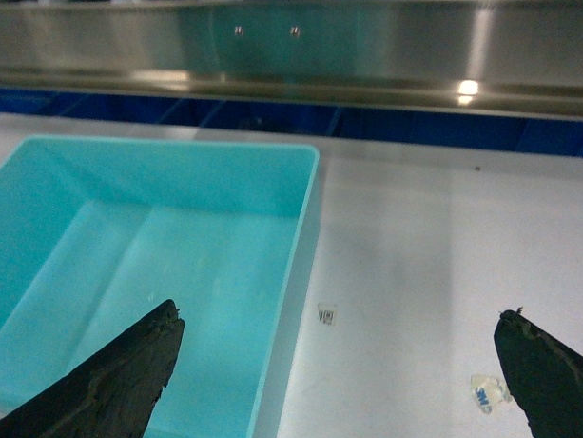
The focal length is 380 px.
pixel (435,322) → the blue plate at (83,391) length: not found
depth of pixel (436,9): 317mm
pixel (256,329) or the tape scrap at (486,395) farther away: pixel (256,329)
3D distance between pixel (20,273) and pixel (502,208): 506mm
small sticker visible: yes
